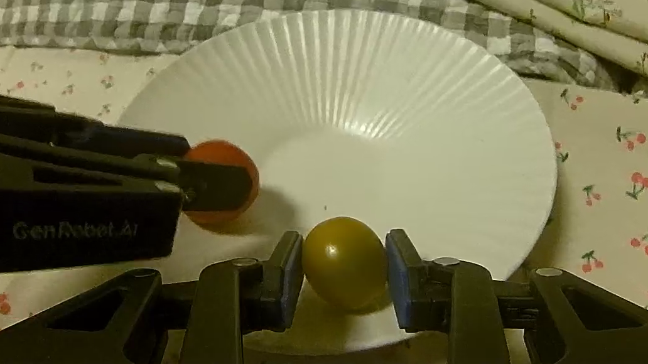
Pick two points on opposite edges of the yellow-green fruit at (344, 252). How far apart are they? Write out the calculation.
True span ≈ 2.8 cm
Endpoints: (344, 216), (344, 310)
Span in the image = 310 - 216 = 94 px
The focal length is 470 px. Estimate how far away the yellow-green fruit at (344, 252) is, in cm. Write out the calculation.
Distance = focal length · true span / span in the image = 470 · 2.8 / 94 = 14.0 cm
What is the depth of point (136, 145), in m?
0.179
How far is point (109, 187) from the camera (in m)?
0.098
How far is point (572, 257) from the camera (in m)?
0.189
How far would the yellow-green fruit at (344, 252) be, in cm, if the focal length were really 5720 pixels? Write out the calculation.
Distance = focal length · true span / span in the image = 5720 · 2.8 / 94 = 170.4 cm
